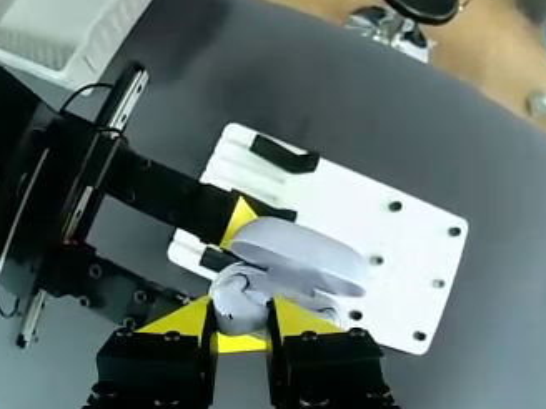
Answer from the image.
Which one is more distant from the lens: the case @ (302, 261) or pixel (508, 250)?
pixel (508, 250)
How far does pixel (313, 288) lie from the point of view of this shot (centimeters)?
12.3
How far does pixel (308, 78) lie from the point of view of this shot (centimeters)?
39.2
